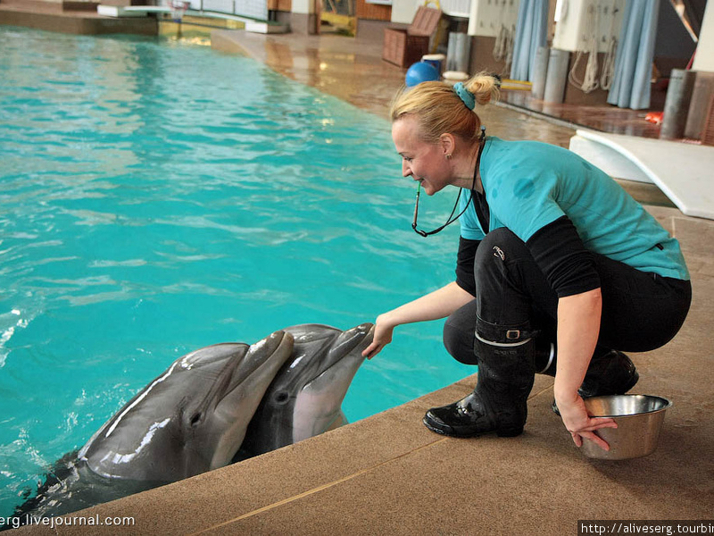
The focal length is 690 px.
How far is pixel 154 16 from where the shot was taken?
2267 cm

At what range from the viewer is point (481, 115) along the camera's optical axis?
31.8 ft

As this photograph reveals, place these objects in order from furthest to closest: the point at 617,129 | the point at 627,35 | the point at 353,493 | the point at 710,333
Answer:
the point at 627,35
the point at 617,129
the point at 710,333
the point at 353,493

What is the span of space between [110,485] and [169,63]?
46.7ft

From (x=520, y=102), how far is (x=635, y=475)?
32.6 ft

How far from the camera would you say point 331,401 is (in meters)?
2.49

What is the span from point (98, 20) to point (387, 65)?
9.34 metres

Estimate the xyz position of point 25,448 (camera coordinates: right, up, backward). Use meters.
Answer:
(-1.62, -0.88, -3.36)

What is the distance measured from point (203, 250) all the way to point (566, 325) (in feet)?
13.7

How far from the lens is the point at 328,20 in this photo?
83.2 feet

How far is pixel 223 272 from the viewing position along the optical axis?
527 centimetres

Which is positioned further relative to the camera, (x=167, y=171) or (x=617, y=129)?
(x=617, y=129)

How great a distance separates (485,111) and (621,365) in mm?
8433

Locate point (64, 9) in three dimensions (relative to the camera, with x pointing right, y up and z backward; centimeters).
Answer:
(-925, 817, -2178)

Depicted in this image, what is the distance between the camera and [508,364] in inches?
83.0

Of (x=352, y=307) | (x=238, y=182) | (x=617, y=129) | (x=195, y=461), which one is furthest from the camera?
(x=617, y=129)

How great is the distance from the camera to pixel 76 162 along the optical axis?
7419 millimetres

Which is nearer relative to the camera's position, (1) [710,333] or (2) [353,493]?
(2) [353,493]

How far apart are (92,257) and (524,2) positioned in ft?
33.8

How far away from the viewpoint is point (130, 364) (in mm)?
4161

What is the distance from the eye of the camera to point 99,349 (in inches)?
168

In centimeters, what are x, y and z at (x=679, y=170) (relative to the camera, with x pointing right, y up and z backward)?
(239, 72, -516)
